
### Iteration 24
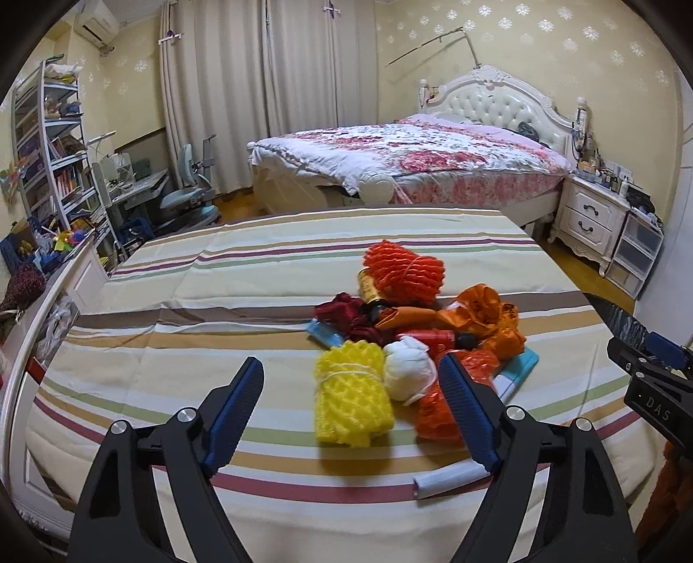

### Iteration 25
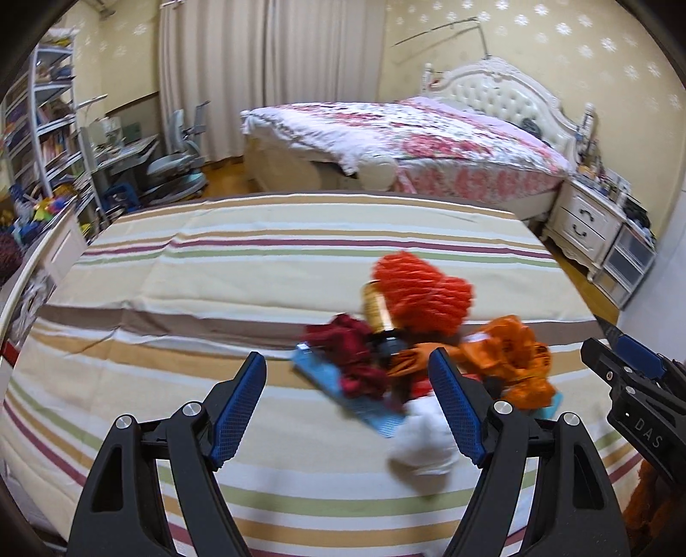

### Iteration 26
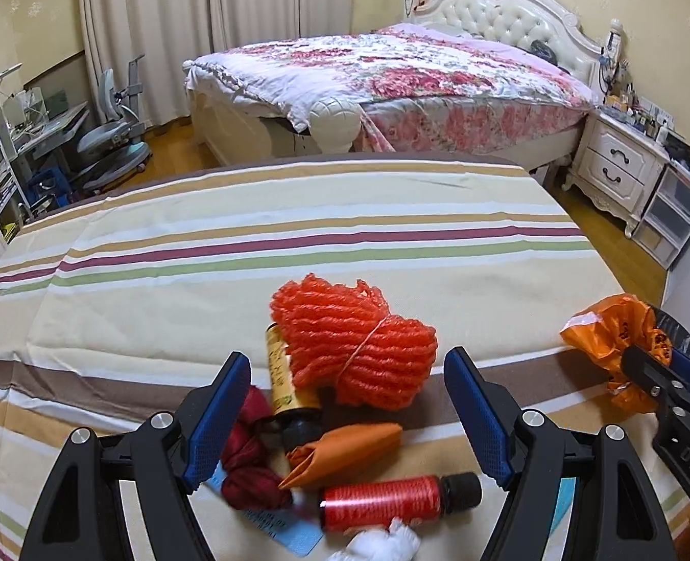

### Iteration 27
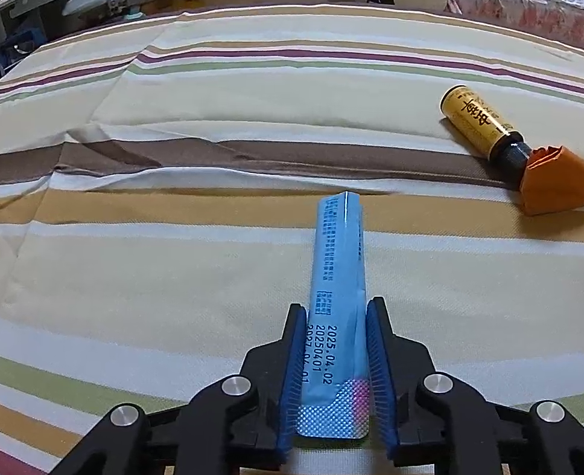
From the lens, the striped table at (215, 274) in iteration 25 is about 10.0 inches away.
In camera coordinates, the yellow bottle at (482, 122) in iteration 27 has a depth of 6.9 inches.
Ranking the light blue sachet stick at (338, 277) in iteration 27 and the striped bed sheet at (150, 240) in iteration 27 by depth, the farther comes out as the striped bed sheet.
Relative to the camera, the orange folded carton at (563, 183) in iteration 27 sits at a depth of 5.6 inches.
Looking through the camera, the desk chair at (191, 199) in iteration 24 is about 70.3 inches away.
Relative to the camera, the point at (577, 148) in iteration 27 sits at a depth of 7.4 inches.
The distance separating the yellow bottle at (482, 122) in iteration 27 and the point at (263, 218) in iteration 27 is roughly 5.0 inches.
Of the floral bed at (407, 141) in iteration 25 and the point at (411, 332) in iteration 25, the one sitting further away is the floral bed at (407, 141) in iteration 25.
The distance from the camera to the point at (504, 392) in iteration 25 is 6.0 inches.
